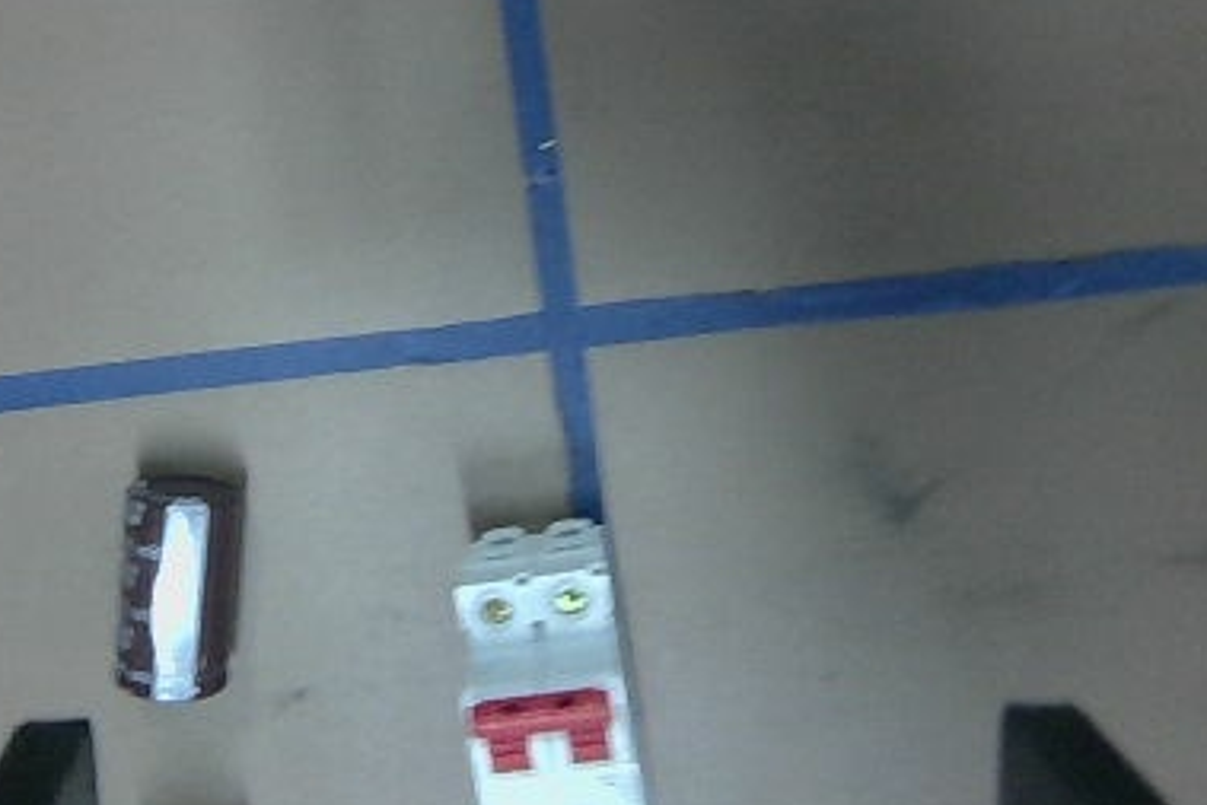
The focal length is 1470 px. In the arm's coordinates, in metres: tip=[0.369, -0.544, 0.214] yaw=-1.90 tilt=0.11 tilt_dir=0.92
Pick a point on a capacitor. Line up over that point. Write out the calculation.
Capacitor: at (179, 548)
Spot straight below the gripper: (556, 386)
Offset right in the picture ≈ -0.095 m
Offset up in the picture ≈ -0.041 m
Picture right, in the arm's axes = (cos(yaw), sin(yaw)) = (cos(-1.90), sin(-1.90)) = (-0.323, -0.946)
Picture up, in the arm's axes = (-sin(yaw), cos(yaw)) = (0.946, -0.323)
Move = offset right × picture right + offset up × picture up = -0.095 × (-0.323, -0.946) + (-0.041) × (0.946, -0.323) = (-0.008, 0.103) m
New position = tip + move = (0.369, -0.544) + (-0.008, 0.103) = (0.361, -0.441) m
Distance to move = √((-0.008)² + 0.103²) = 0.103 m
Lined up before moving (within 0.02 m)? 0.103 ≥ 0.02, so no
